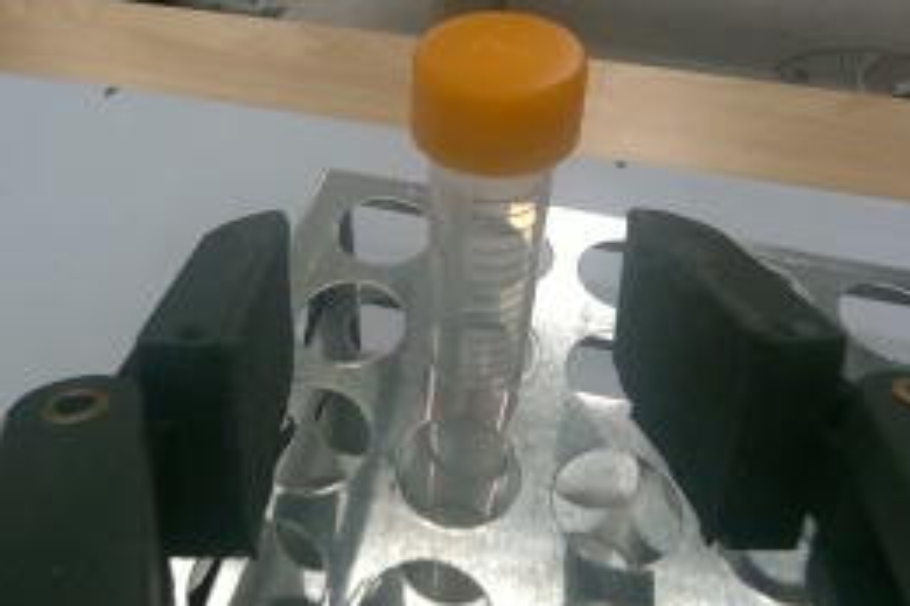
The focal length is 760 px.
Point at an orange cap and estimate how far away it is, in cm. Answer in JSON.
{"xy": [498, 61], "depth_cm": 8.8}
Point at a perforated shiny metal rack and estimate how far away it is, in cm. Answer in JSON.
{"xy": [512, 579], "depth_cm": 8.9}
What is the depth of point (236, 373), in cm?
7.6
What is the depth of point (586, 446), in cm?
10.3
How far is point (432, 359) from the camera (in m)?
0.12
